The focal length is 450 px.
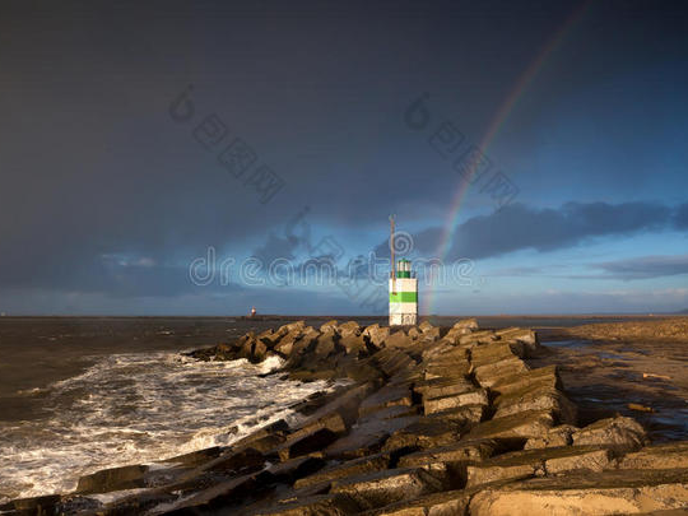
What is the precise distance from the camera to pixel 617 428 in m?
4.48

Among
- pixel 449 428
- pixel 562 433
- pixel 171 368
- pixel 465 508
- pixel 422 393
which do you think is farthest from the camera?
pixel 171 368

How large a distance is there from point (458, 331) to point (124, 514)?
526 inches

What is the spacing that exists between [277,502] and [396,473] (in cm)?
137

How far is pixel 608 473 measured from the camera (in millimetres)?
3438

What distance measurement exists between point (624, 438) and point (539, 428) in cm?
89

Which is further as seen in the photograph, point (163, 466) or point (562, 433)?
point (163, 466)

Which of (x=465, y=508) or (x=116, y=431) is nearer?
(x=465, y=508)

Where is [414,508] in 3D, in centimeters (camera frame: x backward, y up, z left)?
(-342, -192, -54)

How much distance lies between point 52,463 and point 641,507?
9.03 meters

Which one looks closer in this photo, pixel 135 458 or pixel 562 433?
pixel 562 433

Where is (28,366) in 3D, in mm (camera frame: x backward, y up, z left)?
(-22837, -5596, 16167)

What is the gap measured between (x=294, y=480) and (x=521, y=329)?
1085cm

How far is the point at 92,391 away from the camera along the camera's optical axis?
50.5ft

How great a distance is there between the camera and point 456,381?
8090 millimetres

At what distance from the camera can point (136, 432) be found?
32.6 feet

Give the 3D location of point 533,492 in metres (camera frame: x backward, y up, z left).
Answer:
(-3.16, -1.65, -1.33)

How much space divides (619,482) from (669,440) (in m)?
3.11

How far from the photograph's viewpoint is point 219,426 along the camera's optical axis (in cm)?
1016

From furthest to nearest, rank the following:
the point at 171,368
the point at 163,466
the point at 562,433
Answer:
the point at 171,368, the point at 163,466, the point at 562,433

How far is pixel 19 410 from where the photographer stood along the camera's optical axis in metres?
12.6

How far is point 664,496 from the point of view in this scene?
2.86 metres

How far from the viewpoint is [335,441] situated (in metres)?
7.09
